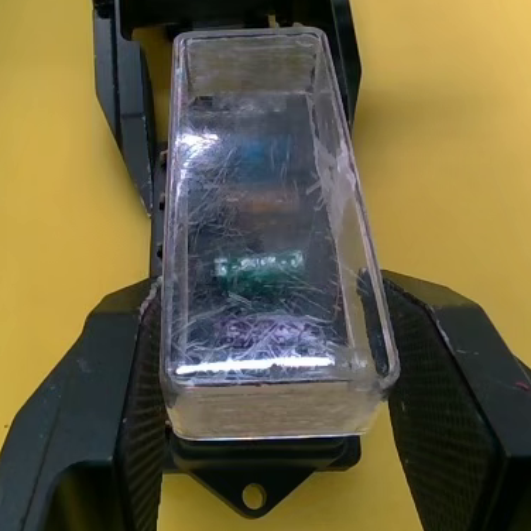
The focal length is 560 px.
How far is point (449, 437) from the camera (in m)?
0.069
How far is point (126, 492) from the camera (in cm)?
6.1
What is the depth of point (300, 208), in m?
0.104
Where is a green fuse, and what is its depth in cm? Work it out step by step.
Location: (249, 274)
Opposite edges: (216, 277), (303, 268)
Size in pixels = √((303 − 216)² + (277 − 268)²) = 87 px
True size ≈ 1.5 cm
Distance = focal length × true size / size in pixels = 560 × 1.5 / 87 = 9.7 cm
